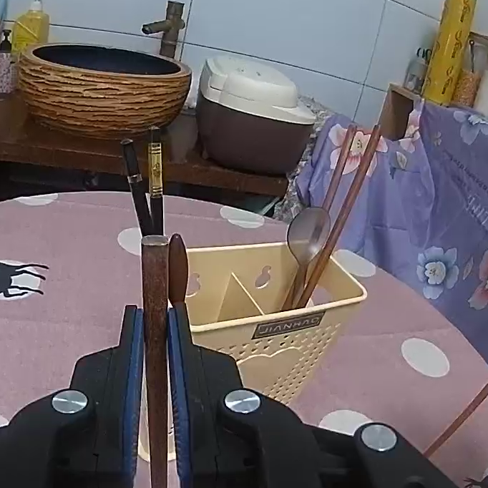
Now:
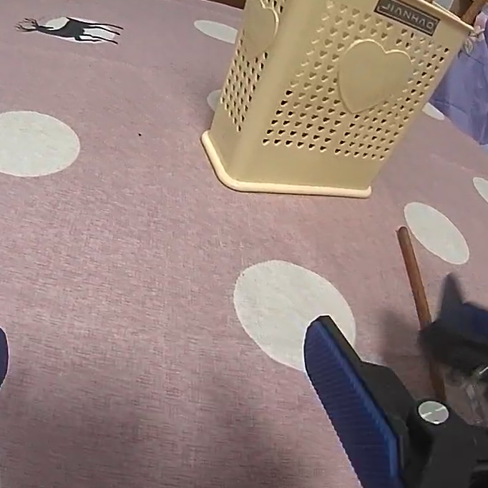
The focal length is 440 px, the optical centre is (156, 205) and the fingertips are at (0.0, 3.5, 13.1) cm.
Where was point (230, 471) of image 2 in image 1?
out of view
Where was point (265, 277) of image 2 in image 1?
out of view
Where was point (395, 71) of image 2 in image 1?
[283, 362]
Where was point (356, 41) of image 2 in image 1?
[239, 361]
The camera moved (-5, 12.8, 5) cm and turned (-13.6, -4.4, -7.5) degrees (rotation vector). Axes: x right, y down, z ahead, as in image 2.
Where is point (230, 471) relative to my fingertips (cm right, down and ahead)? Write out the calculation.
Same point in image 1: out of view, so can't triangulate
Depth ≈ 14.7 cm
Right of the camera ≈ 2.9 cm
Down from the camera ≈ 10.3 cm
From the fingertips = (right, down, depth) - fingertips = (2.9, 10.3, 14.7) - (0.0, 3.5, 13.1) = (2.9, 6.8, 1.6) cm
Is that point where the fingertips would close? no
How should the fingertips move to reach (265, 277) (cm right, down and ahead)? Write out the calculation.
Same point in image 1: out of view, so can't triangulate
Depth ≈ 22.9 cm
Right of the camera ≈ 5.9 cm
Down from the camera ≈ 3.8 cm
From the fingertips = (right, down, depth) - fingertips = (5.9, 3.8, 22.9) - (0.0, 3.5, 13.1) = (5.9, 0.3, 9.8) cm
Is that point where the fingertips would close? no
